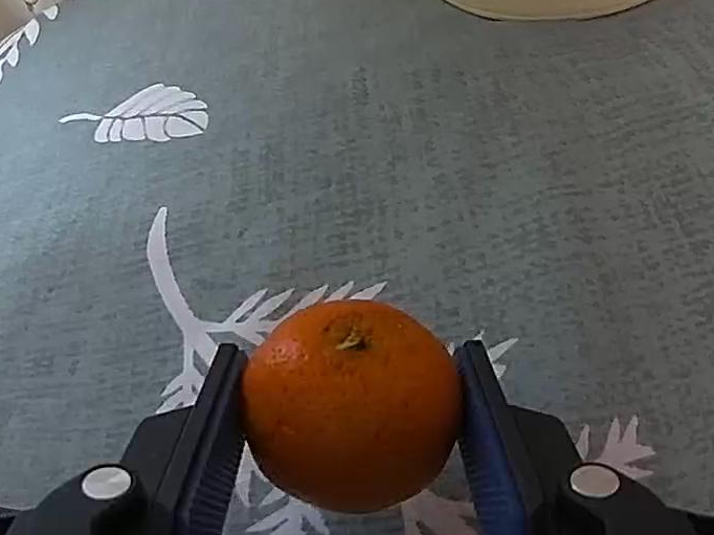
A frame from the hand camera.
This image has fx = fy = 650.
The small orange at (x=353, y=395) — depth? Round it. Depth: 4 in.
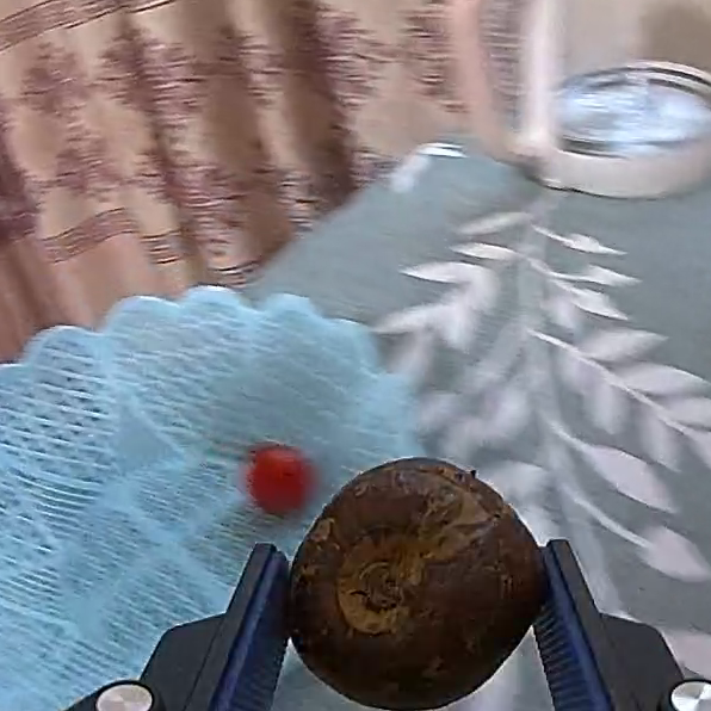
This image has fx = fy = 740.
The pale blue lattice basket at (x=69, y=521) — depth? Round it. Depth: 12 in.
